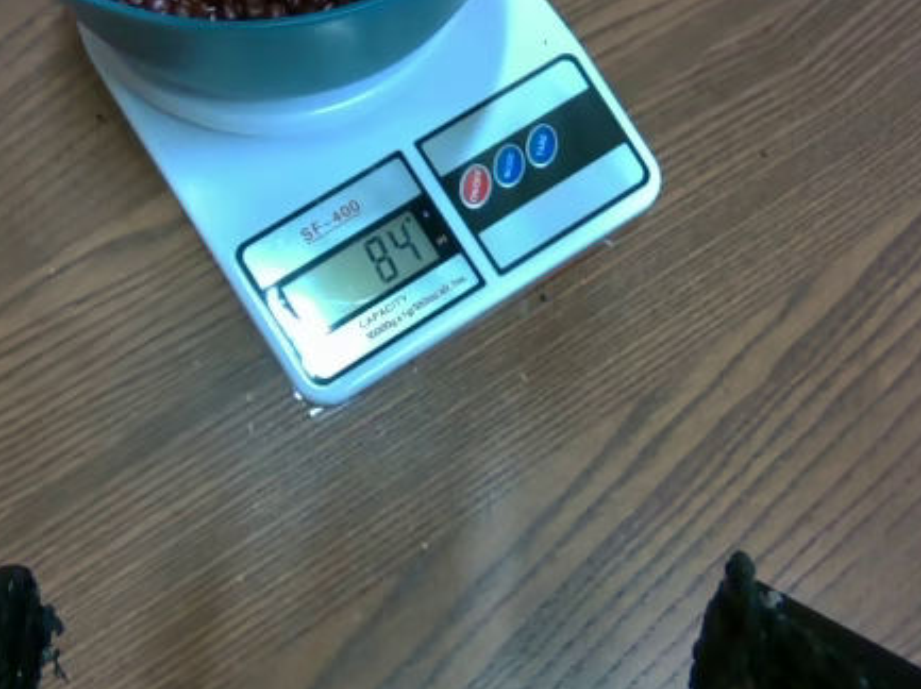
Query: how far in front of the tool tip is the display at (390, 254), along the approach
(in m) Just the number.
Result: 0.156
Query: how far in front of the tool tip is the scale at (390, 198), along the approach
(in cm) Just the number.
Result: 16.6
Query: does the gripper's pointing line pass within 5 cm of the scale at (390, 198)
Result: yes
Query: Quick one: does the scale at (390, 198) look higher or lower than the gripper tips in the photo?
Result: higher
